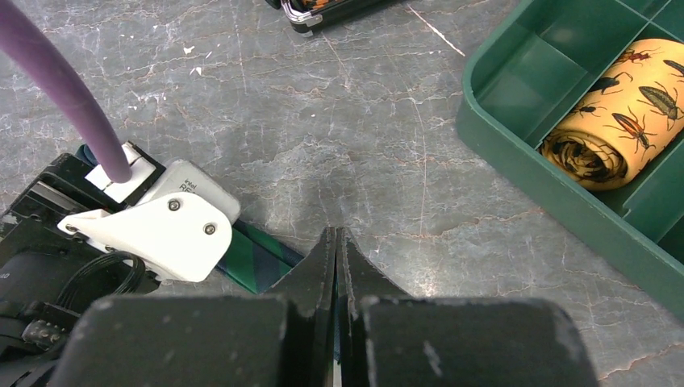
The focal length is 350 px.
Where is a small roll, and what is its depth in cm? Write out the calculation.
Pixel: (623, 122)
Edges: (595, 82), (664, 148)
Apparent size = √((664 − 595)² + (148 − 82)²) = 95 px
Actual size ≈ 5.3 cm
Distance from the camera = focal length × actual size ÷ apparent size = 350 × 5.3 ÷ 95 = 19.5 cm
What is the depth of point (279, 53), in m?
0.319
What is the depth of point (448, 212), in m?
0.279
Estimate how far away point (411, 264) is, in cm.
27.8
